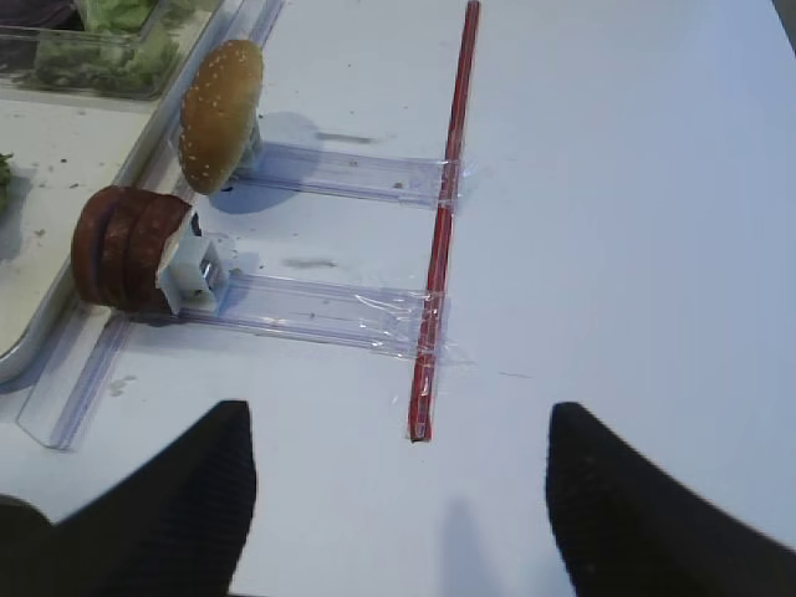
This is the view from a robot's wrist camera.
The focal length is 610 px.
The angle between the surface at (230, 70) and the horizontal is 15 degrees.
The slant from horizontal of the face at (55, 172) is 1 degree.
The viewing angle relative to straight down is 34 degrees.
